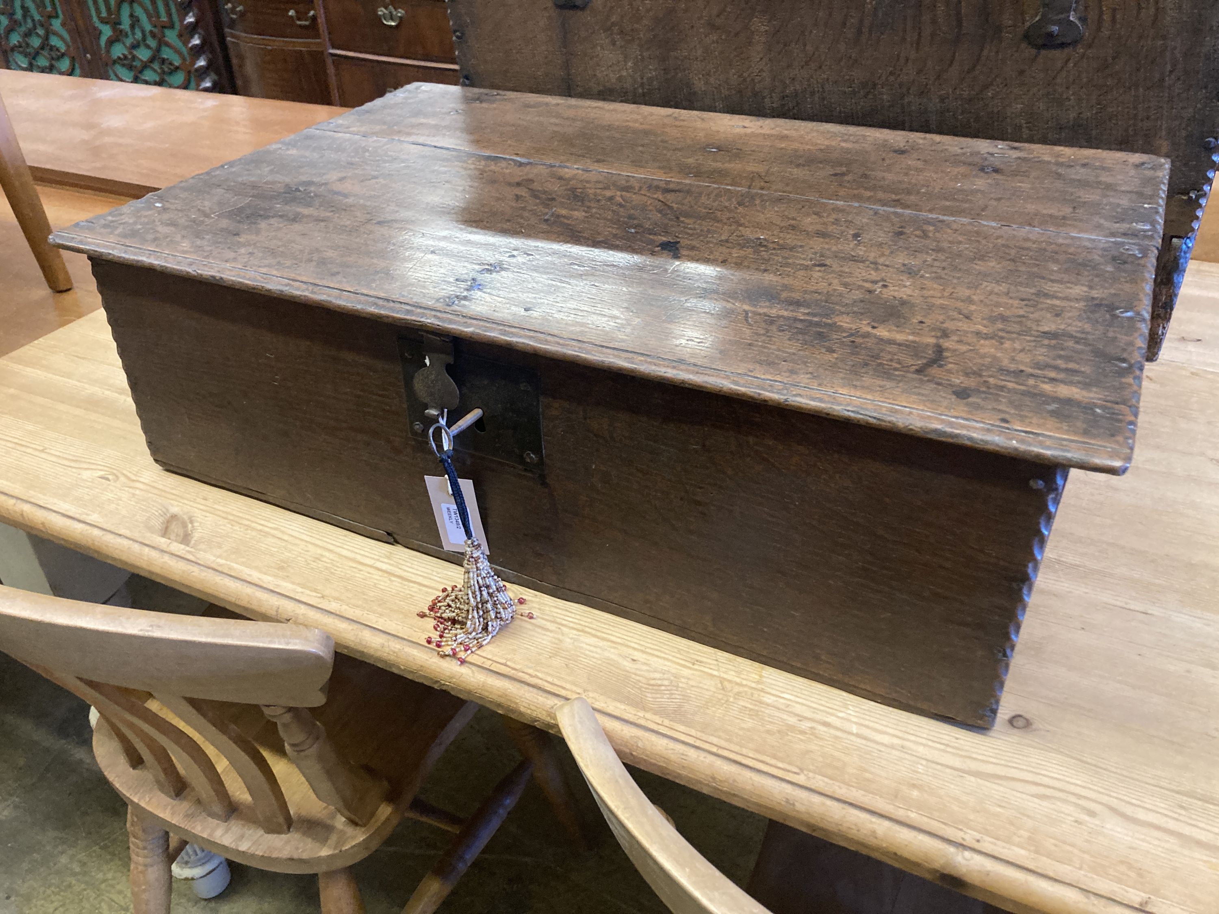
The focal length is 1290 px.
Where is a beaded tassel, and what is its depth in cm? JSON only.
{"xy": [473, 595], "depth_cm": 84.3}
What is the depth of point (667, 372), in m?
0.73
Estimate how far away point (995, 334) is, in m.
0.75
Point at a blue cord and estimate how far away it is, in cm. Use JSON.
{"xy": [457, 492], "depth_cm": 83.3}
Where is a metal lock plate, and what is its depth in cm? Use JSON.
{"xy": [484, 393], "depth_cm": 82.0}
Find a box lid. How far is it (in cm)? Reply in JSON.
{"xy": [711, 254], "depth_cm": 84.7}
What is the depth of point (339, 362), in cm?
85.8
